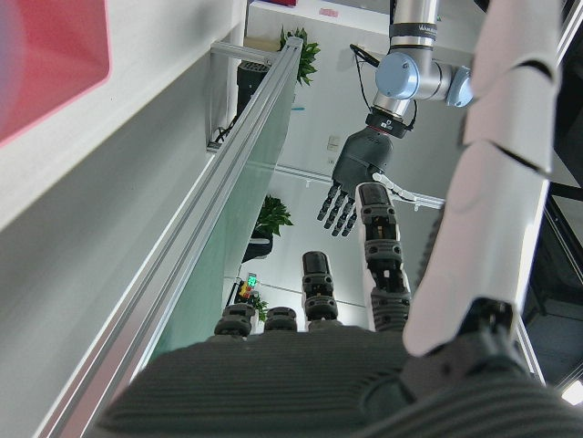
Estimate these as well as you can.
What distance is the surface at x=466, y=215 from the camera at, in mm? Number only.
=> 93
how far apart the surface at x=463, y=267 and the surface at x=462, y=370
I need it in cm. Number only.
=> 2.3
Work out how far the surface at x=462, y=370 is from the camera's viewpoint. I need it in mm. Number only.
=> 72
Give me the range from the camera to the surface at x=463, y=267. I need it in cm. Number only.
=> 8.8
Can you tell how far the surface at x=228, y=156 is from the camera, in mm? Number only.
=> 720
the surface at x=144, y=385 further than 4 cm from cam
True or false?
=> true
